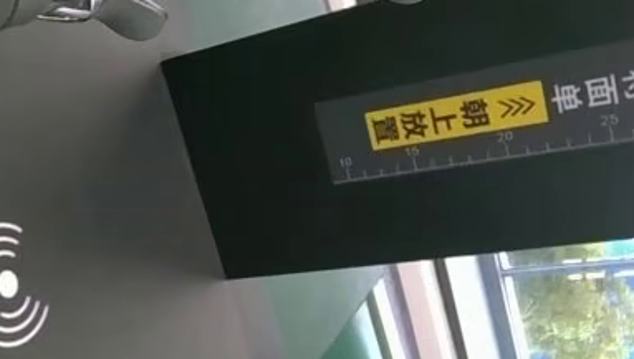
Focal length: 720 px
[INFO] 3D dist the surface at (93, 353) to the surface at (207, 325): 10.4 centimetres
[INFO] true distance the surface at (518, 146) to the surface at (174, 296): 20.2 centimetres
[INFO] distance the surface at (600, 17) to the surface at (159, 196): 24.3 centimetres
